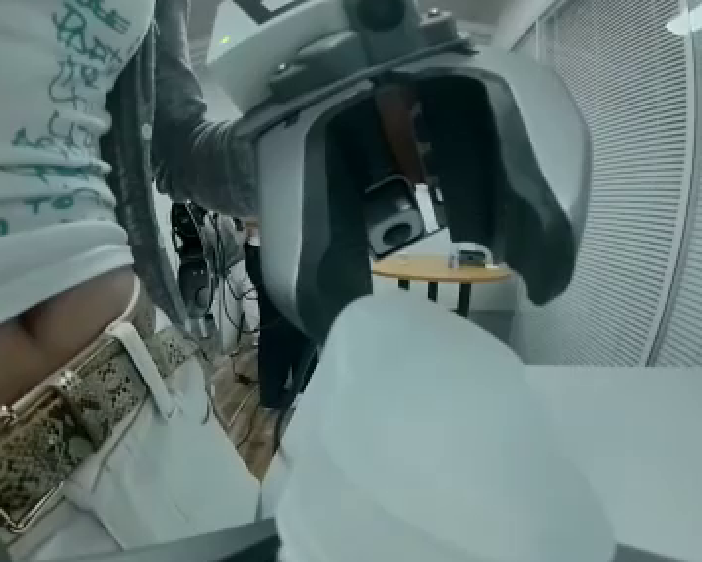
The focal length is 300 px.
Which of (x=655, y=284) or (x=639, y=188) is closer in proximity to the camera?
(x=655, y=284)

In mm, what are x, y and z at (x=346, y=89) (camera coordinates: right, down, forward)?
(-4, -75, 115)

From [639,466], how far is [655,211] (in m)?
0.954

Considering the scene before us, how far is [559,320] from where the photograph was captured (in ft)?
4.308

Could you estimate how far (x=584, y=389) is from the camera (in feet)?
1.401

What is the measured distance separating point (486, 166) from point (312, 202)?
0.230 feet

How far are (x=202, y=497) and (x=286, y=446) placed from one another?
0.630 feet

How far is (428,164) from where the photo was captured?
0.441 ft

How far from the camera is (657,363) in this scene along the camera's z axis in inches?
25.75

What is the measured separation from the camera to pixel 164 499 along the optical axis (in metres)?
0.128

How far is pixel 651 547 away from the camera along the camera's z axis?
0.122m

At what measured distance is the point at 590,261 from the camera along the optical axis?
1.090 m

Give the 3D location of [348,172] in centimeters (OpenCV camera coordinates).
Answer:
(-0.2, -4.1, 11.6)

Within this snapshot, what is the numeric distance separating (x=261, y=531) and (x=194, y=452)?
0.486 ft

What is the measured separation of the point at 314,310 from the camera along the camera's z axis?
2.71 inches

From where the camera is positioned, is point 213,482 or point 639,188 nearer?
point 213,482

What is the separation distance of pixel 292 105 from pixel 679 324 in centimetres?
113.5

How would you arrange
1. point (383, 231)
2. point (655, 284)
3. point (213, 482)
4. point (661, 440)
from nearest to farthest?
point (383, 231) < point (213, 482) < point (661, 440) < point (655, 284)

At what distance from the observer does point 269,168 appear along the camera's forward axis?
0.103 metres

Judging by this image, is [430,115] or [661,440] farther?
[661,440]

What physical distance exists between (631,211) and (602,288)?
13.36 inches

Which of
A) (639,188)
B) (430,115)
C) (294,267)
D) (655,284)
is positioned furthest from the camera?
(639,188)

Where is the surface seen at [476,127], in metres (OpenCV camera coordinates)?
(0.042, -0.058, 0.102)
